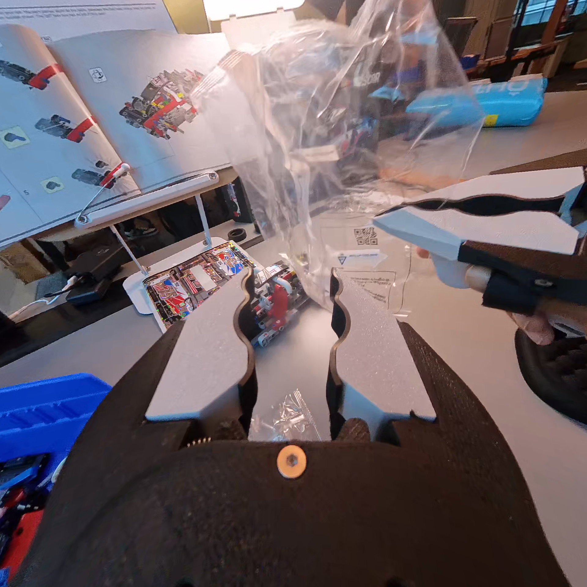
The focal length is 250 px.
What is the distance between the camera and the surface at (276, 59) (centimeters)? It's roughly 13.8 centimeters from the lens.
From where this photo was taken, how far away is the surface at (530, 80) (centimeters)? The depth is 74.3 centimeters.
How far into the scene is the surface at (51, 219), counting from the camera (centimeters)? 31.5 centimeters from the camera.
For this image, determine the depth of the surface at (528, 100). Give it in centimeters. The camera is 73.0 centimeters from the surface at (528, 100).
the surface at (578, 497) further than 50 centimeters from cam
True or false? false
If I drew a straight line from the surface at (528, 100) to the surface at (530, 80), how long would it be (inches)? Around 3.0 inches, point to point.
